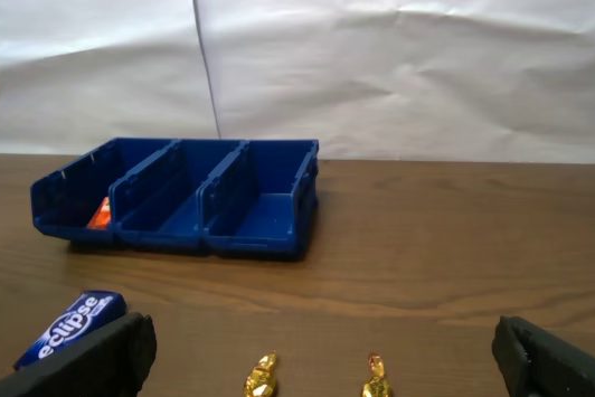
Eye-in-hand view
Rotating the image by a full turn, which half holds the blue pack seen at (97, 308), left or right? left
Moving sideways, through which edge could the blue pack leave the frame after the shorter trip: left or right? left
